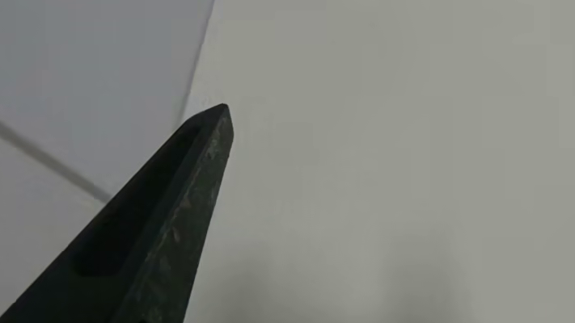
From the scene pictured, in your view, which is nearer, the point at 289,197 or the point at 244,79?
the point at 289,197

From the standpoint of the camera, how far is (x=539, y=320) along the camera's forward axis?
257 millimetres

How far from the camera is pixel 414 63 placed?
380 millimetres

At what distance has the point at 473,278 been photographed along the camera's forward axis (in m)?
0.284

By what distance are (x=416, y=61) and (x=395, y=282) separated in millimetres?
167

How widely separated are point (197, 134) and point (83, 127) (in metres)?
0.284

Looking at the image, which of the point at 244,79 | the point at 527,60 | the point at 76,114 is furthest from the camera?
the point at 244,79

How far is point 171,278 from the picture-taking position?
3.56 inches

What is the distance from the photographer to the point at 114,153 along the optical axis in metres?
0.394

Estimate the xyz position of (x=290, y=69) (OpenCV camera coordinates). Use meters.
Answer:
(0.004, -0.076, 0.436)

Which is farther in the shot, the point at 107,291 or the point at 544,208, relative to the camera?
the point at 544,208

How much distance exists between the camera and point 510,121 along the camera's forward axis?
1.050 ft

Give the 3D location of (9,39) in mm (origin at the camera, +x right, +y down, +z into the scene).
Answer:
(-160, -72, 332)

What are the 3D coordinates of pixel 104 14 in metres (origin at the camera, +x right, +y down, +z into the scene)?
(-0.131, -0.108, 0.401)

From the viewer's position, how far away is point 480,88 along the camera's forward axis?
0.343m

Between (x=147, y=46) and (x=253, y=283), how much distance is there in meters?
0.214

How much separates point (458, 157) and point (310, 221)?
0.350ft

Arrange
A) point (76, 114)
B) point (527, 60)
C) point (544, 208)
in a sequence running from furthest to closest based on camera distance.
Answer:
point (76, 114) > point (527, 60) > point (544, 208)

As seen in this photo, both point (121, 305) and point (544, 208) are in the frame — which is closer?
point (121, 305)

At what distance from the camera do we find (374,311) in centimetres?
30.2

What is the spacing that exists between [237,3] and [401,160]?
26.0 centimetres

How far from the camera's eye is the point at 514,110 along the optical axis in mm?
323

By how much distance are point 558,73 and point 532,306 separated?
0.156 metres
